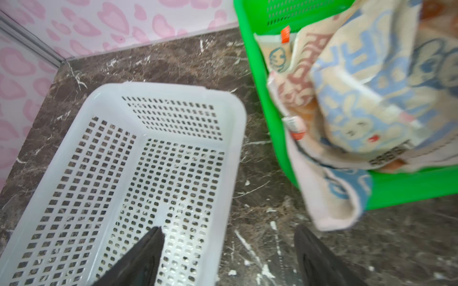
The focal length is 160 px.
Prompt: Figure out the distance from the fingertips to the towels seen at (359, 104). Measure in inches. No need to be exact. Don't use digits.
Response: seven inches

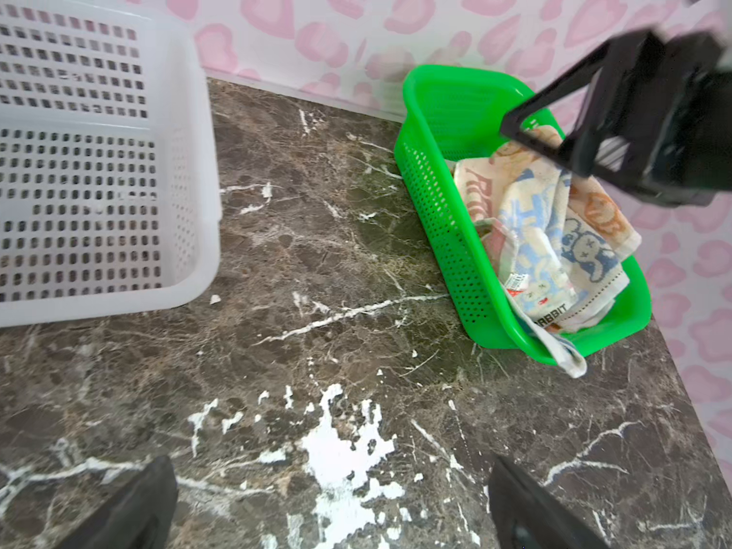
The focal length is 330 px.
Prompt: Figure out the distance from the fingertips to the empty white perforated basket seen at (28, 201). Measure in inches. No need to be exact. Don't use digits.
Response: fourteen inches

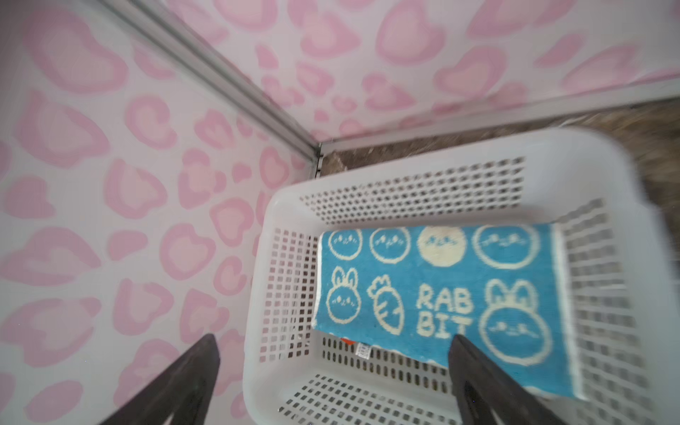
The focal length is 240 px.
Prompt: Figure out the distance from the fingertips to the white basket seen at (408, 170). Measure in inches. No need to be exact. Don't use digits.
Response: eight inches

